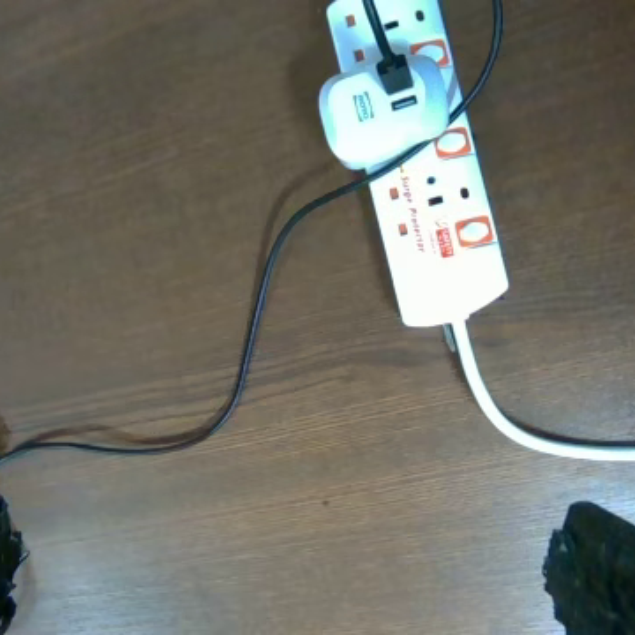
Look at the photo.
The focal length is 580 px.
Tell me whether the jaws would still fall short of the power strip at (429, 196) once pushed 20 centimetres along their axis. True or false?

True

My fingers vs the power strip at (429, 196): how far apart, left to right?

8.1 centimetres to the right

